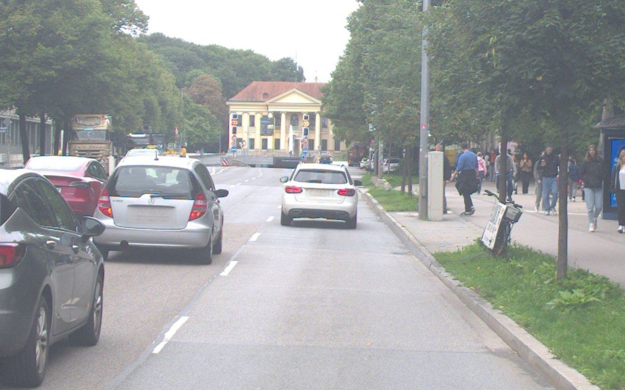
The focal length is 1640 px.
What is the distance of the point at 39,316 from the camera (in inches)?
401

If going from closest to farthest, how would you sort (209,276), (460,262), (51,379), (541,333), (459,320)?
1. (51,379)
2. (541,333)
3. (459,320)
4. (209,276)
5. (460,262)

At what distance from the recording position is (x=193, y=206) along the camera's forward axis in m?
23.3

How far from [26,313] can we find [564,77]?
32.0 ft

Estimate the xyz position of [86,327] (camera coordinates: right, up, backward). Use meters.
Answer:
(-1.66, -0.97, -12.15)

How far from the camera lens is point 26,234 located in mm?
10236

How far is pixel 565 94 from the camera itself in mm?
18682

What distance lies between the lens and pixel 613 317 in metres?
15.9

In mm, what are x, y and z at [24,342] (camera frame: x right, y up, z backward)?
(-1716, -871, -9819)

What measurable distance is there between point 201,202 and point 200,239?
0.53m

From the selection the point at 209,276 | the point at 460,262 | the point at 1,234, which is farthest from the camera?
the point at 460,262

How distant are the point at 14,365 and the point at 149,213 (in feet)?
44.0

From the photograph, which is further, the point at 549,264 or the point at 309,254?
the point at 309,254

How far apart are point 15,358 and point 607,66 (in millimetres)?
11446

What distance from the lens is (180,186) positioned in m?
23.3

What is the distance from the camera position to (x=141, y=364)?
12.4m

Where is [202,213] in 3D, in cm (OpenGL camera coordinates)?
(-155, -26, -2331)

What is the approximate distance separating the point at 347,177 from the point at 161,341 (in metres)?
23.4

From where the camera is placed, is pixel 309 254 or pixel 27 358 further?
pixel 309 254

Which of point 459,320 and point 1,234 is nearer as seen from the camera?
point 1,234

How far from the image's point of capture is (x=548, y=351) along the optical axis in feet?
43.5

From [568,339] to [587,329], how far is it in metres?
1.24

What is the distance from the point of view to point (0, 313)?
9879 mm
